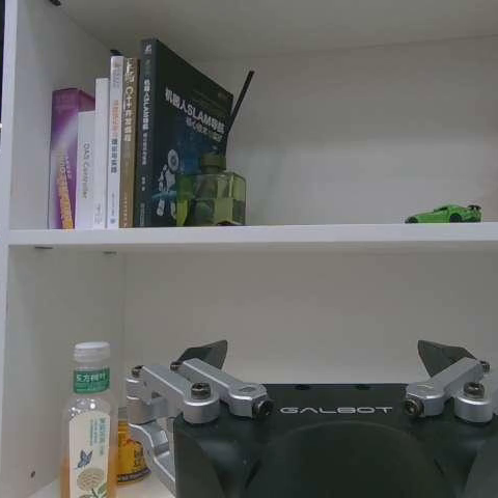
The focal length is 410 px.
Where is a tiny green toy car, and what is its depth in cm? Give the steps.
Position in the image: (451, 213)
Opposite edges: (417, 213), (480, 213)
Size in the image = 480 − 417 = 63 px
Actual size ≈ 6.6 cm
Distance from the camera = focal length × actual size / size in the image = 410 × 6.6 / 63 = 43.0 cm
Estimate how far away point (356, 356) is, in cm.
65.0
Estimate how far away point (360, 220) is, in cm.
65.5
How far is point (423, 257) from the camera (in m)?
0.64
